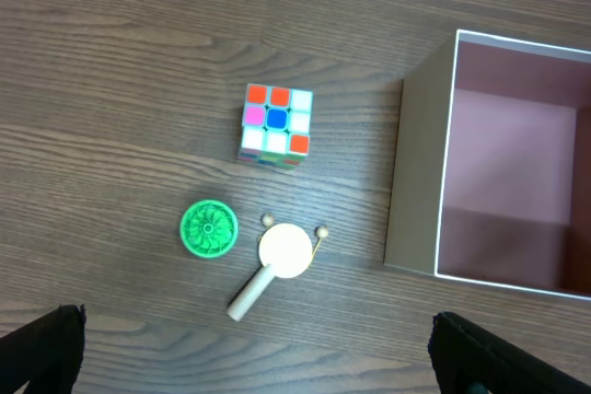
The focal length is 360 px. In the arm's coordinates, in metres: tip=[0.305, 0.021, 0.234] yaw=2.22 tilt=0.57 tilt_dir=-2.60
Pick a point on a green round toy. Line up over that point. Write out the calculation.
Green round toy: at (208, 222)
Going straight down, the gripper lands at: (241, 261)
Offset right in the picture ≈ -0.031 m
Offset up in the picture ≈ 0.036 m
Picture right, in the arm's axes = (cos(yaw), sin(yaw)) = (cos(2.22), sin(2.22)) = (-0.605, 0.797)
Picture up, in the arm's axes = (-sin(yaw), cos(yaw)) = (-0.797, -0.605)
Move = offset right × picture right + offset up × picture up = -0.031 × (-0.605, 0.797) + 0.036 × (-0.797, -0.605) = (-0.010, -0.046) m
Goal = tip + move = (0.305, 0.021) + (-0.010, -0.046) = (0.295, -0.025) m
Length of the move = √((-0.010)² + (-0.046)²) = 0.047 m
Lined up to begin with (within 0.02 m)? 0.047 ≥ 0.02, so no
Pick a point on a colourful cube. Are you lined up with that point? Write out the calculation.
Colourful cube: at (276, 119)
Going straight down, the gripper lands at: (241, 261)
Offset right in the picture ≈ 0.026 m
Offset up in the picture ≈ 0.120 m
Picture right, in the arm's axes = (cos(yaw), sin(yaw)) = (cos(2.22), sin(2.22)) = (-0.605, 0.797)
Picture up, in the arm's axes = (-sin(yaw), cos(yaw)) = (-0.797, -0.605)
Move = offset right × picture right + offset up × picture up = 0.026 × (-0.605, 0.797) + 0.120 × (-0.797, -0.605) = (-0.111, -0.052) m
Goal = tip + move = (0.305, 0.021) + (-0.111, -0.052) = (0.194, -0.031) m
Length of the move = √((-0.111)² + (-0.052)²) = 0.123 m
Lined up (within 0.02 m)? 0.123 ≥ 0.02, so no
